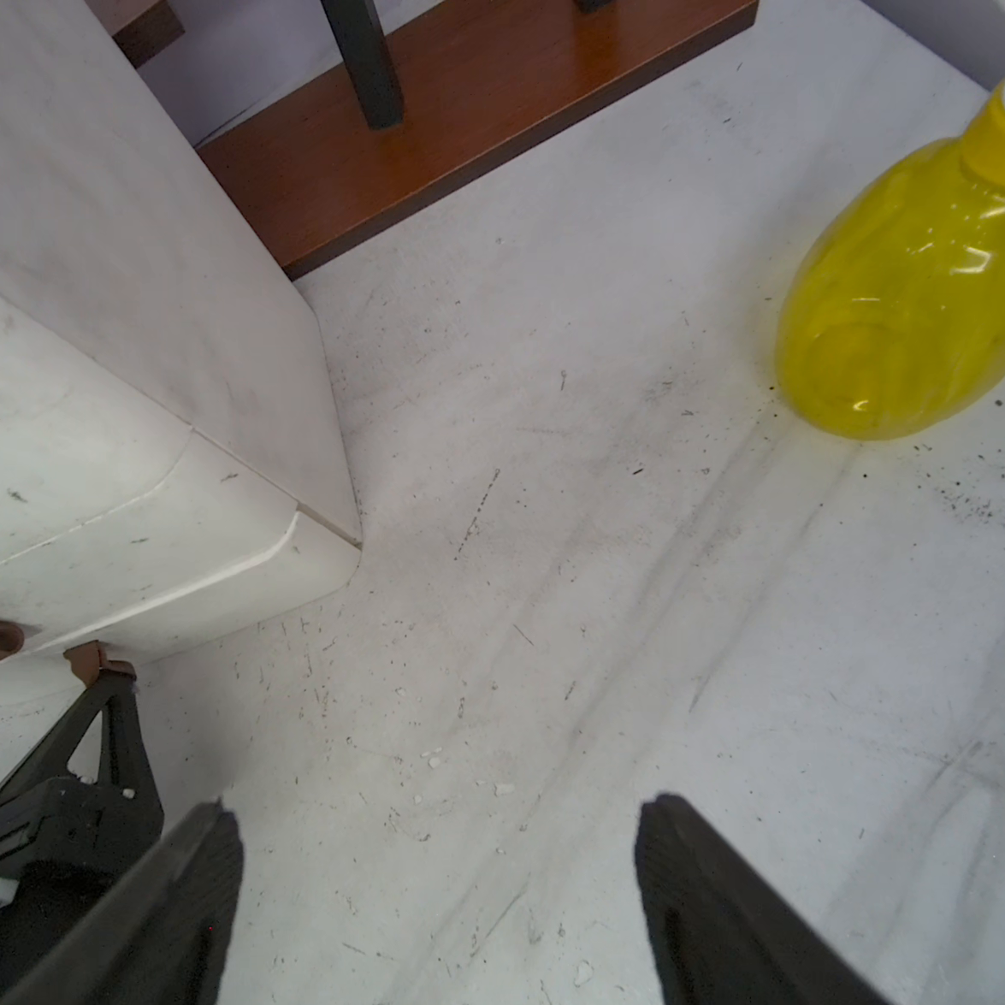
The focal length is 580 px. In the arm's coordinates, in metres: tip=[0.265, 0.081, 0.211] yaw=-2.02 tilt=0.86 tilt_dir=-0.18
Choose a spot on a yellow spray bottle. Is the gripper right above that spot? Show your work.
Yellow spray bottle: pixel (934, 280)
Where the gripper would land: (560, 768)
Offset right in the image ~ 0.152 m
Offset up in the image ~ 0.155 m
Image right, in the arm's axes = (cos(yaw), sin(yaw)) = (cos(-2.02), sin(-2.02)) = (-0.434, -0.901)
Image up, in the arm's axes = (-sin(yaw), cos(yaw)) = (0.901, -0.434)
Move = offset right * image right + offset up * image up = 0.152 * (-0.434, -0.901) + 0.155 * (0.901, -0.434) = (0.074, -0.204) m
Target = tip + move = (0.265, 0.081) + (0.074, -0.204) = (0.339, -0.123) m
Distance to move = sqrt(0.074**2 + (-0.204)**2) = 0.217 m
Lined up (within 0.02 m)? 0.217 >= 0.02, so no
